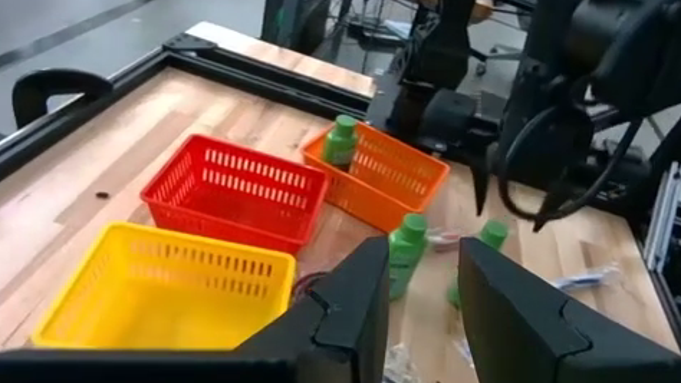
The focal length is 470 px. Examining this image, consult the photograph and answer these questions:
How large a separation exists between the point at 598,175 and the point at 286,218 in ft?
1.01

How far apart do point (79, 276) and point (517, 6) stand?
1823 mm

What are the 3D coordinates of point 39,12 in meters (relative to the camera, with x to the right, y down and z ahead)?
(-1.537, -0.923, 2.497)

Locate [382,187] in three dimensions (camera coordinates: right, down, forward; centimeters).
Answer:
(5.5, -0.6, 59.1)

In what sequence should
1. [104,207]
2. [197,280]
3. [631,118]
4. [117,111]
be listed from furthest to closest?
[117,111] → [104,207] → [197,280] → [631,118]

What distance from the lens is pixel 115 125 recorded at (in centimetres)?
57.1

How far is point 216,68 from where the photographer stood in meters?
0.70

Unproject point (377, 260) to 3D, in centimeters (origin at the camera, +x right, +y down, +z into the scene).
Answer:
(0.7, 1.3, 9.1)

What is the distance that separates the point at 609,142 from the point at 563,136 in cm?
7.4

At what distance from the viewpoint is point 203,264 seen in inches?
15.84

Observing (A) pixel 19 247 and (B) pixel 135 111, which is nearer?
(A) pixel 19 247

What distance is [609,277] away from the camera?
1.785 ft

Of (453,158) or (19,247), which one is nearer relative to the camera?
(19,247)

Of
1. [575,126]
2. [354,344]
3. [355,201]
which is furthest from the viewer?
[355,201]

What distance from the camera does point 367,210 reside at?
0.52 m

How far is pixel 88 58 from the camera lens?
2253 millimetres

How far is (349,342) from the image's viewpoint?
62 millimetres

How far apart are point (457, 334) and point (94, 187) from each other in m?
0.39

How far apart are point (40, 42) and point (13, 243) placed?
2298mm

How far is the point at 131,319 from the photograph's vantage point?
386 millimetres

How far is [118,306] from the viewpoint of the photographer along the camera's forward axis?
0.39m

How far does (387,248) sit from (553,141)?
0.849 feet

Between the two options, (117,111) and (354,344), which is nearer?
(354,344)
